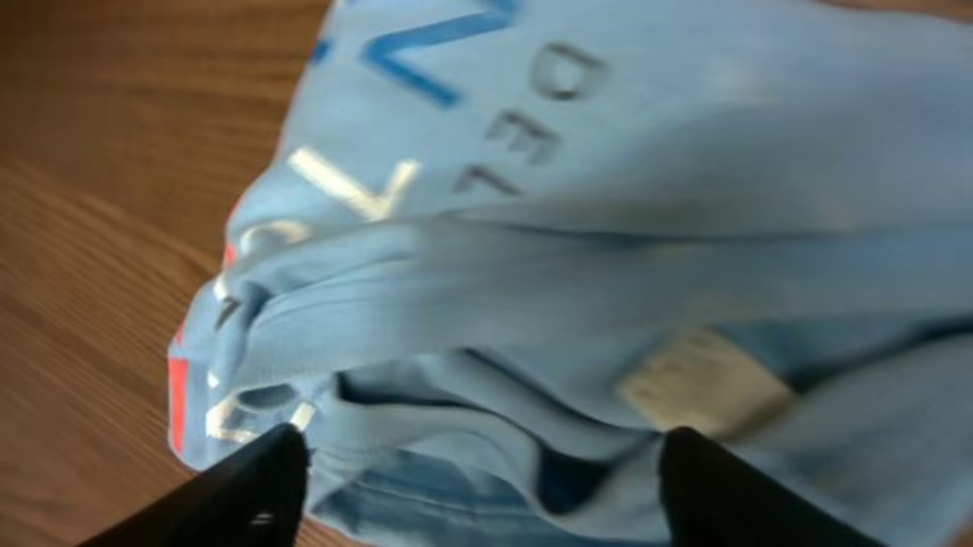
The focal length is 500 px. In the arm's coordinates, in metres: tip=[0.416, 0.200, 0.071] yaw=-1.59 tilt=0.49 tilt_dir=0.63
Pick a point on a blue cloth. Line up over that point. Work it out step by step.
Blue cloth: at (579, 177)
Spot straight below the gripper: (515, 408)
Gap right in the picture ≈ 0.015 m
Gap up in the picture ≈ 0.056 m
Picture right, in the arm's axes = (cos(yaw), sin(yaw)) = (cos(-1.59), sin(-1.59)) = (-0.019, -1.000)
Picture up, in the arm's axes = (-sin(yaw), cos(yaw)) = (1.000, -0.019)
Move = gap right · picture right + gap up · picture up = 0.015 · (-0.019, -1.000) + 0.056 · (1.000, -0.019) = (0.056, -0.016) m
Target = tip + move = (0.416, 0.200) + (0.056, -0.016) = (0.472, 0.184) m
Distance to move = √(0.056² + (-0.016)²) = 0.058 m
Already lined up (within 0.02 m)? 0.058 ≥ 0.02, so no
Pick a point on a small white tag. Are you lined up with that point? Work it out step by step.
Small white tag: at (701, 386)
Spot straight below the gripper: (515, 408)
Gap right in the picture ≈ 0.042 m
Gap up in the picture ≈ 0.010 m
Picture right, in the arm's axes = (cos(yaw), sin(yaw)) = (cos(-1.59), sin(-1.59)) = (-0.019, -1.000)
Picture up, in the arm's axes = (-sin(yaw), cos(yaw)) = (1.000, -0.019)
Move = gap right · picture right + gap up · picture up = 0.042 · (-0.019, -1.000) + 0.010 · (1.000, -0.019) = (0.009, -0.042) m
Target = tip + move = (0.416, 0.200) + (0.009, -0.042) = (0.425, 0.158) m
Distance to move = √(0.009² + (-0.042)²) = 0.043 m
Lined up (within 0.02 m)? 0.043 ≥ 0.02, so no
